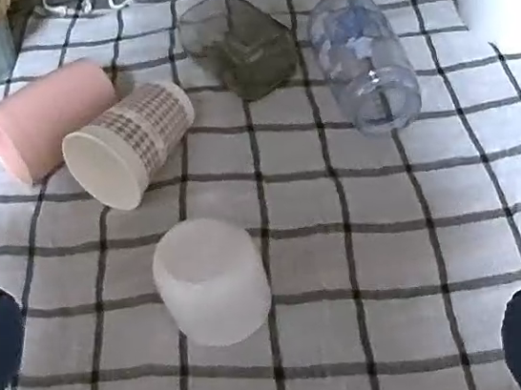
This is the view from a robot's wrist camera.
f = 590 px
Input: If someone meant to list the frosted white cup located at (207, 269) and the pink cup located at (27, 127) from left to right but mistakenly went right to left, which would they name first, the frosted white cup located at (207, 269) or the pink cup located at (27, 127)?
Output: the frosted white cup
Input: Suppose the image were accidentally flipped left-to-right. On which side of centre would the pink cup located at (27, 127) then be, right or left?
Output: right
